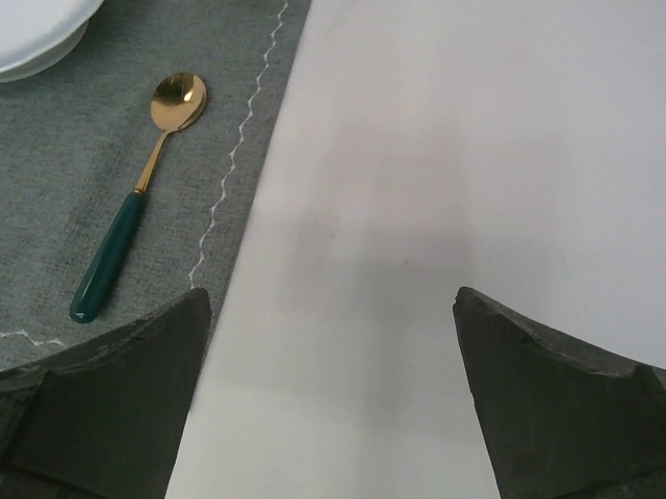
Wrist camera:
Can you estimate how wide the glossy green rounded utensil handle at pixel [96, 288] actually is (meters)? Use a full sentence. The physical width of the glossy green rounded utensil handle at pixel [96, 288] comes out to 0.016m.
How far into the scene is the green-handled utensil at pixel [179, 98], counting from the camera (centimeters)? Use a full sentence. The z-distance from the camera to the green-handled utensil at pixel [179, 98] is 27.9cm.
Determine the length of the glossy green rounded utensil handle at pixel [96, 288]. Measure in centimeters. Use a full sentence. The actual length of the glossy green rounded utensil handle at pixel [96, 288] is close to 8.5cm.
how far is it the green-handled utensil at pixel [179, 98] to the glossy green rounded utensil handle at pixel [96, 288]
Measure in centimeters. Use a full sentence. The green-handled utensil at pixel [179, 98] and the glossy green rounded utensil handle at pixel [96, 288] sit about 13.9cm from each other.
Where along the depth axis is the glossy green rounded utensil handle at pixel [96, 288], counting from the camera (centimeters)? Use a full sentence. The distance between the lens and the glossy green rounded utensil handle at pixel [96, 288] is 22.9cm.
